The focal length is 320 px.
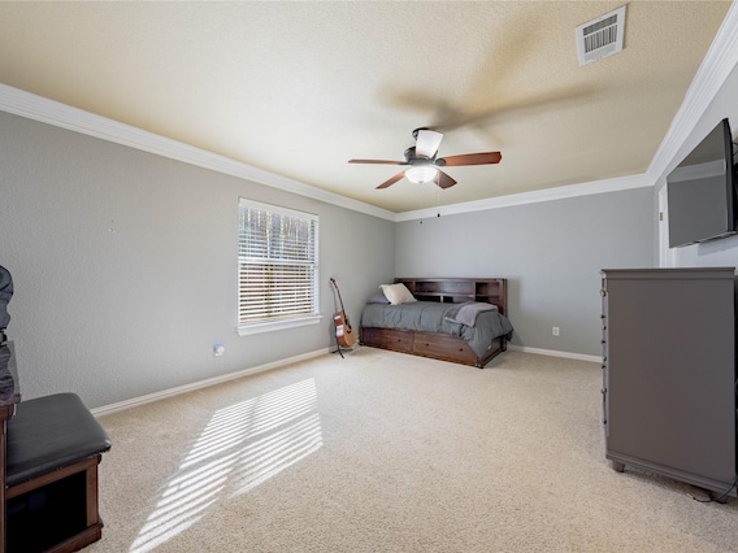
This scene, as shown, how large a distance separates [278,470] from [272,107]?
7.93ft

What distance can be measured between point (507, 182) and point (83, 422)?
4.46m

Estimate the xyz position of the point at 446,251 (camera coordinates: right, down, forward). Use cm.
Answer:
(133, -43, 539)

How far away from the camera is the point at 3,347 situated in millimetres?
1675

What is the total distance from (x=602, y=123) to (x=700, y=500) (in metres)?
2.57

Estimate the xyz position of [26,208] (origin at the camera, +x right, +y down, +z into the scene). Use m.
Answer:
(-2.39, -0.48, 2.23)

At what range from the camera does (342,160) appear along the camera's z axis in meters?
3.34

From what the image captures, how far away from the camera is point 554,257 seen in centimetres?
438

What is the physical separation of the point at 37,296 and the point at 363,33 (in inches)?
110

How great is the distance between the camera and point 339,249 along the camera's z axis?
4.79 meters

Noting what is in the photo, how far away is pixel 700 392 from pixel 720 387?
77 mm

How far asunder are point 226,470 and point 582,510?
73.1 inches

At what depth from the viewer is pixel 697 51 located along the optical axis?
173 cm

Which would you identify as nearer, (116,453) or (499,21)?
(499,21)

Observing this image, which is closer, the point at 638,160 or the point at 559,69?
the point at 559,69

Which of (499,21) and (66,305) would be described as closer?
(499,21)

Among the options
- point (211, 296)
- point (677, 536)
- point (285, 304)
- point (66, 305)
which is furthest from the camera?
point (285, 304)

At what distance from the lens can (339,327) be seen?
4449mm

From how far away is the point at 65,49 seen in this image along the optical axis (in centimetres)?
176

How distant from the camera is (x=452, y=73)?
190 centimetres

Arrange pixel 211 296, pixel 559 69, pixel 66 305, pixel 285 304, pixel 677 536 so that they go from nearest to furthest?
pixel 677 536 → pixel 559 69 → pixel 66 305 → pixel 211 296 → pixel 285 304

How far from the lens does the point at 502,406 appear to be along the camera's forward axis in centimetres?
266

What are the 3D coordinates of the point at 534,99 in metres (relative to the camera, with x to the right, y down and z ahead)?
(1.16, -1.24, 2.19)
